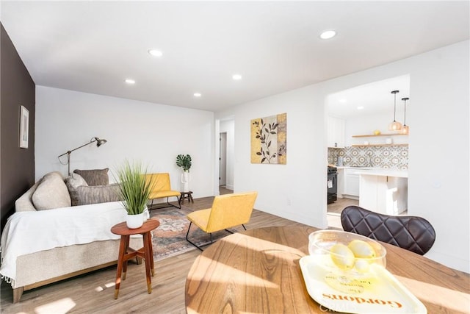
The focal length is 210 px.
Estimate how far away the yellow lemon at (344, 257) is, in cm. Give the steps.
Endpoints: (342, 243), (342, 268)
True size ~ 9.4 cm
Size in pixels = 268 - 243 = 25 px
Depth = focal length * true size / size in pixels = 210 * 9.4 / 25 = 79.0 cm
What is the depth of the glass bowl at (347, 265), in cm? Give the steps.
Endpoints: (308, 252), (386, 252)
True size ~ 29.7 cm
Size in pixels = 386 - 308 = 78 px
Depth = focal length * true size / size in pixels = 210 * 29.7 / 78 = 80.0 cm
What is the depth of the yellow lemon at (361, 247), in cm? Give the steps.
Endpoints: (348, 247), (374, 250)
True size ~ 10.2 cm
Size in pixels = sqrt((374 - 348)**2 + (250 - 247)**2) = 26 px
Depth = focal length * true size / size in pixels = 210 * 10.2 / 26 = 82.4 cm
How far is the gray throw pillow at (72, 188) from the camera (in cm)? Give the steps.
Endpoints: (69, 175), (78, 205)
True size ~ 35.6 cm
Size in pixels = sqrt((78 - 69)**2 + (205 - 175)**2) = 31 px
Depth = focal length * true size / size in pixels = 210 * 35.6 / 31 = 241.2 cm
